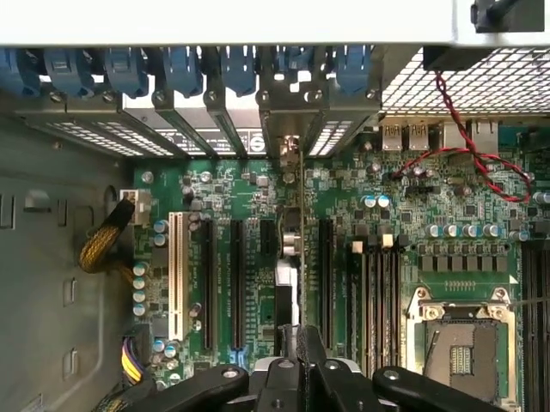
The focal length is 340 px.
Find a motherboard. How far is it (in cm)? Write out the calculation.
Pixel: (411, 266)
Edge pixels: (135, 264), (535, 268)
Apparent span = √((535 − 135)² + (268 − 264)²) = 400 px
Physical span ≈ 28.0 cm
Distance from the camera = focal length × physical span ÷ apparent span = 340 × 28.0 ÷ 400 = 23.8 cm
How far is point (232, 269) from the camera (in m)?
0.239
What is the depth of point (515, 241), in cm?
23.9
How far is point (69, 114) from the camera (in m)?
0.134
